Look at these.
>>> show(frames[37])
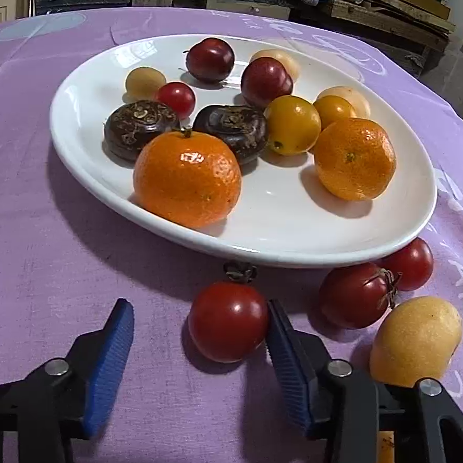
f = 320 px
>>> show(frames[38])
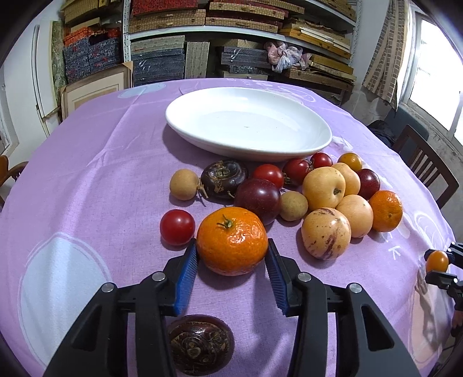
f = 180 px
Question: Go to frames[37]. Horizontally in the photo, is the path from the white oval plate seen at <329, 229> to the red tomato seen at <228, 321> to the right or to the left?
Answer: left

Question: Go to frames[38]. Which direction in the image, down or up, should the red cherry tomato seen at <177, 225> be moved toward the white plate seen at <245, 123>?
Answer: up

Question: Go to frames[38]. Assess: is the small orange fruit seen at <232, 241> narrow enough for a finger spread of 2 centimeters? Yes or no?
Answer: no

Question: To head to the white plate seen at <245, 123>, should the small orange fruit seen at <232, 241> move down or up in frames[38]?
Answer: up

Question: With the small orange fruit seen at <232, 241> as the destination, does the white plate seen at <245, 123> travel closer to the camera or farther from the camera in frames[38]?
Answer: closer

